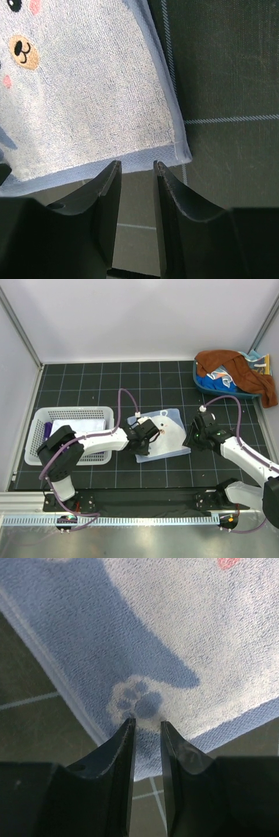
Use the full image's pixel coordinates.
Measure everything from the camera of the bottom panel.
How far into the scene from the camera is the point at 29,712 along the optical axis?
14.9 centimetres

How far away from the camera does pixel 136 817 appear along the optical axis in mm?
204

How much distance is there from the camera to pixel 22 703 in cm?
14.6

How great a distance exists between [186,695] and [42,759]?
112 mm

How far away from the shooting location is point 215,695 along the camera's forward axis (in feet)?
0.486

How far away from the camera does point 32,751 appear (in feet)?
0.535

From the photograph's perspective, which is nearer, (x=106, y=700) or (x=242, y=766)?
(x=242, y=766)

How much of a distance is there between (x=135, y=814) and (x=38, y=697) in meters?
0.133

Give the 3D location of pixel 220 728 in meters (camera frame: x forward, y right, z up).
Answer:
(0.160, 0.058, -0.022)

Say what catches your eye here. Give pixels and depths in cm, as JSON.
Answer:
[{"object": "towel", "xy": [210, 633], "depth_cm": 13.0}]

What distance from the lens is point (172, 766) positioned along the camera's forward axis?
0.268 ft

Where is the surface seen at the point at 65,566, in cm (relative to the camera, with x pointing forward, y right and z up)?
(11.1, -3.6, 6.3)

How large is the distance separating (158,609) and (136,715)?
6.6cm

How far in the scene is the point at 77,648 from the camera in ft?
0.424

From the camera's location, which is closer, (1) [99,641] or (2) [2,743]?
(1) [99,641]

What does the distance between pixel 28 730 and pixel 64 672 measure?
0.051 meters

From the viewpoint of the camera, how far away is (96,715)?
148mm

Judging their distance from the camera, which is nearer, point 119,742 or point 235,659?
point 119,742
